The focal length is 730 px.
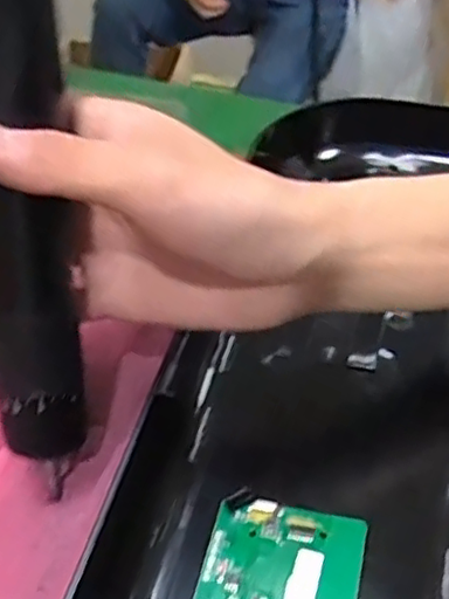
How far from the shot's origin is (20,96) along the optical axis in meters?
0.246

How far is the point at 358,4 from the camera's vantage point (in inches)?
51.24

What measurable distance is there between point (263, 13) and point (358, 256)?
57.20 inches

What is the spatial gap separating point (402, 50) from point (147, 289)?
1.176 m

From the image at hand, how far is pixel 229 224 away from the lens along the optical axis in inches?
9.56

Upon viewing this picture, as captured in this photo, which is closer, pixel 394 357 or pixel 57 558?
pixel 57 558

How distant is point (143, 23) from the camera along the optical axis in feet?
4.921

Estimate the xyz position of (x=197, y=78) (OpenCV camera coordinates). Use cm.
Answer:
(-6.5, -56.0, 197.1)

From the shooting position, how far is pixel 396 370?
374 mm

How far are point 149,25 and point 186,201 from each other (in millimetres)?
1366

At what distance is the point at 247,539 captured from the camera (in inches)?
11.15

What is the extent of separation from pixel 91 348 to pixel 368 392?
0.472 feet

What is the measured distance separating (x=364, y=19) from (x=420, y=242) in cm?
116.0

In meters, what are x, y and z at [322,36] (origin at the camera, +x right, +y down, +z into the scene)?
(0.210, -0.547, 1.599)

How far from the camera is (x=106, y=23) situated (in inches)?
59.69

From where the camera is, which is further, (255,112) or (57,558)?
(255,112)

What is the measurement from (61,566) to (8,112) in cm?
17.0

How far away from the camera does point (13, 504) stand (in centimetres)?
31.0

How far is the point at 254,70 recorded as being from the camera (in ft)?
5.591

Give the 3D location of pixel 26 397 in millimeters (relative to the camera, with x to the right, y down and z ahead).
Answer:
(-74, 37, 279)

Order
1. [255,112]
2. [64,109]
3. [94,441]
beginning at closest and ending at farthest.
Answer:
1. [64,109]
2. [94,441]
3. [255,112]

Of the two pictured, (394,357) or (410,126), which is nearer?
(394,357)

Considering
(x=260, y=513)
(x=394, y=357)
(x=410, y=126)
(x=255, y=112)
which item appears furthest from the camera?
(x=255, y=112)
